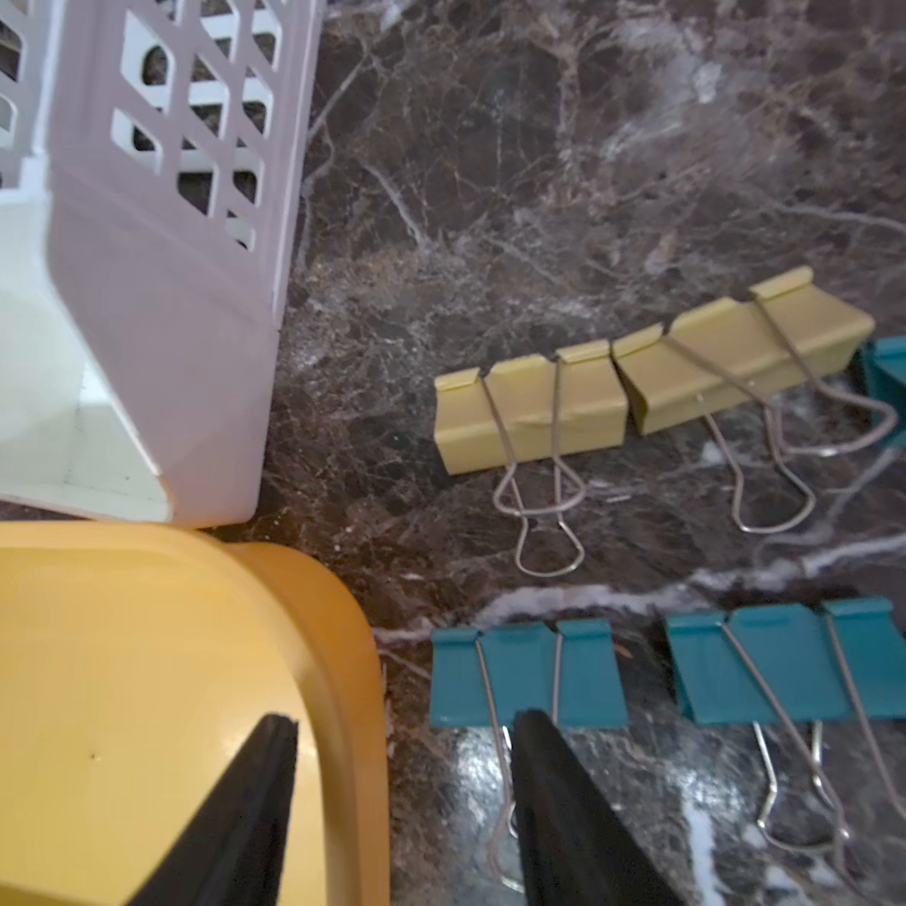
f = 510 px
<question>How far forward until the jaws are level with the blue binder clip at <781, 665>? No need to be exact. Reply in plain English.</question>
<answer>The blue binder clip at <781, 665> is 3 cm ahead.</answer>
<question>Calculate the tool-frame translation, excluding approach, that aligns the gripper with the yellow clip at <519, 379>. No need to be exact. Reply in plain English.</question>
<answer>To line the gripper up with the yellow clip at <519, 379> in its own frame, it should move 3 cm to the right and 4 cm up.</answer>
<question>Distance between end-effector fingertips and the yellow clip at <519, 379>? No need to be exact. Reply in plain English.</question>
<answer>Distance is 9 cm.</answer>
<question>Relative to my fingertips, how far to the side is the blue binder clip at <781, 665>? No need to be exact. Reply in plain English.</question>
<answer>Looks like 9 cm to the right.</answer>
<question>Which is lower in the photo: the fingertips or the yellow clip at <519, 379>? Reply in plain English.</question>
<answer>In the photo, the fingertips appear lower than the yellow clip at <519, 379>.</answer>
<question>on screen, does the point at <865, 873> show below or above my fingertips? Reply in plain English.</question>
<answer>The point at <865, 873> appears below the fingertips in the picture.</answer>
